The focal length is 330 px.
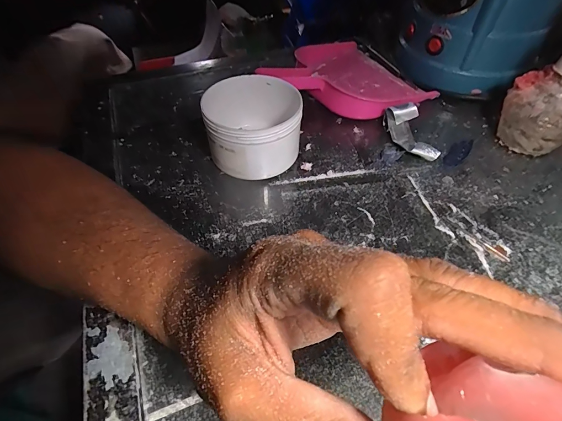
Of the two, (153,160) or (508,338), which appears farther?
(153,160)

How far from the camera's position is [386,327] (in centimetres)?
7.8

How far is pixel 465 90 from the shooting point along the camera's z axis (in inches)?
15.84

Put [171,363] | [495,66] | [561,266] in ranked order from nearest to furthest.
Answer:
[171,363] < [561,266] < [495,66]

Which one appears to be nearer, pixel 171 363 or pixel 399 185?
pixel 171 363

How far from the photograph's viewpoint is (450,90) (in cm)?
40.6

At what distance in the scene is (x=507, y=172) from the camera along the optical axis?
0.328 meters

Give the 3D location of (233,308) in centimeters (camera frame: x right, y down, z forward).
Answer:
(-1.6, 3.4, 11.6)

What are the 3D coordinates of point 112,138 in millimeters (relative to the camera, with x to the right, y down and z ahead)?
(-182, -79, 360)

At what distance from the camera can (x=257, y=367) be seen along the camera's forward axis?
0.115 meters

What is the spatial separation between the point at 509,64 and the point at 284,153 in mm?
296

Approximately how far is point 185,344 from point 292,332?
4.8 centimetres

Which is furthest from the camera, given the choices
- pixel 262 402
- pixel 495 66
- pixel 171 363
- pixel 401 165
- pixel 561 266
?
pixel 495 66

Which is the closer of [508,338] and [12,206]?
[508,338]

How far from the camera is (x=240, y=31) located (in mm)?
732

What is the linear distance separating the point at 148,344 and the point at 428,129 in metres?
0.346

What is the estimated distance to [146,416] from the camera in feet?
0.646

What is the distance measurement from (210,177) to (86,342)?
0.169 meters

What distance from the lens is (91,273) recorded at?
18.9cm

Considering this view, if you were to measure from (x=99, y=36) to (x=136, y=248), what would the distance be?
0.948 meters

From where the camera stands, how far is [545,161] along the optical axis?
0.342 meters

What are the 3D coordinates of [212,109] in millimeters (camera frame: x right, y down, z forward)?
(-66, -97, 317)

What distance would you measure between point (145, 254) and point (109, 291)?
28 millimetres
